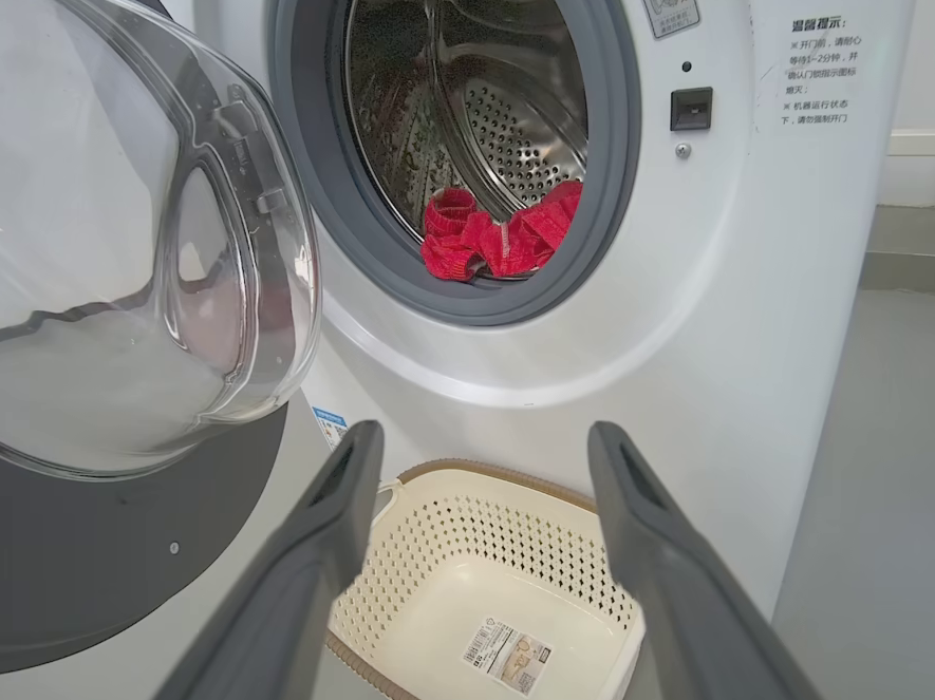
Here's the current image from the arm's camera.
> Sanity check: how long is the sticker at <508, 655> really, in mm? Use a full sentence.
The length of the sticker at <508, 655> is about 74 mm.
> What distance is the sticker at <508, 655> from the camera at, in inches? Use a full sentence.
The sticker at <508, 655> lies at roughly 20 in from the camera.
